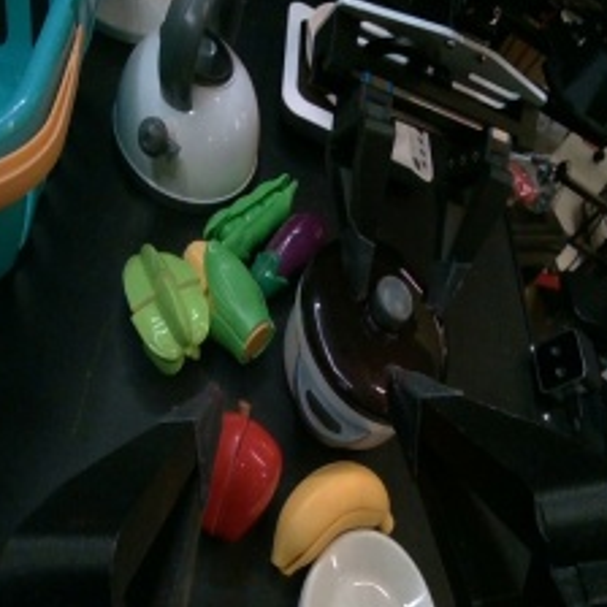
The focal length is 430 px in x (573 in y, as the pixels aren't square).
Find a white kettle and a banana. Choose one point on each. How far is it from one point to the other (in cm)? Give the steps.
White kettle: pixel (185, 117), depth ≈ 29.0 cm
Banana: pixel (340, 497), depth ≈ 25.9 cm
Difference across the image ≈ 21.2 cm
Depth difference = 29.0 − 25.9 = 3.1 cm
Distance = √(difference across the image² + depth difference²) = √(21.2² + 3.1²) = 21.4 cm
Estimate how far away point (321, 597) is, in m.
0.25
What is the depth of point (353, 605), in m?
0.26
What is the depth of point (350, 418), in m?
0.26
